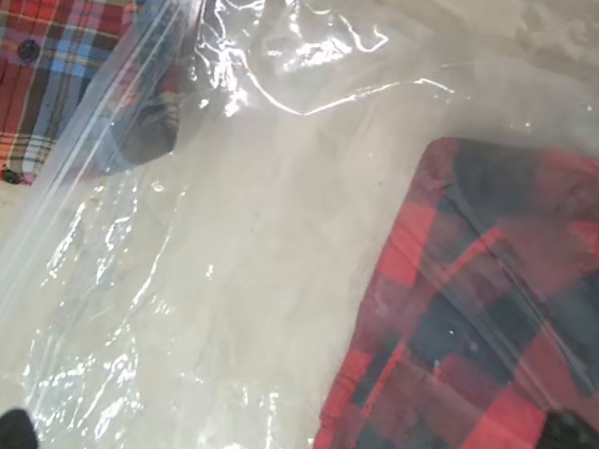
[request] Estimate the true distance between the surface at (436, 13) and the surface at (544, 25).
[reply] Going straight from the surface at (436, 13) to the surface at (544, 25) covers 63 mm.
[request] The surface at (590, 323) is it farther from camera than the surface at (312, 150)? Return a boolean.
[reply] False
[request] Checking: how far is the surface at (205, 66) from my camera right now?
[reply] The distance from the camera to the surface at (205, 66) is 354 mm.
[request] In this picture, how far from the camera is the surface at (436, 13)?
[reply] Seen from the camera, the surface at (436, 13) lies at a depth of 325 mm.
